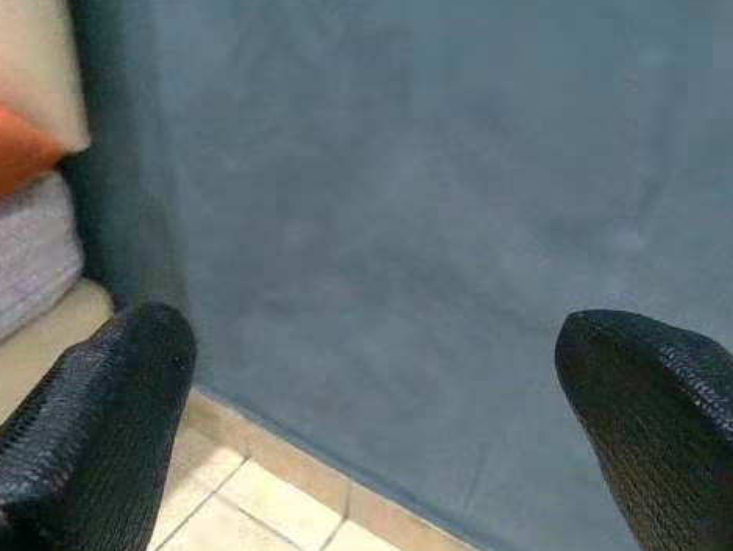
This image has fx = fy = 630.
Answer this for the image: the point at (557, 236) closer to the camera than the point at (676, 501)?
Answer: no
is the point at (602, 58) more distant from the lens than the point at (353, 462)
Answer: no
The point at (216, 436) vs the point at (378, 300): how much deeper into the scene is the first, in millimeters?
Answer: about 285 mm
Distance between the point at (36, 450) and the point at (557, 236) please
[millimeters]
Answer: about 527 mm
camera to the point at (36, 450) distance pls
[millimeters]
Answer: about 59 mm
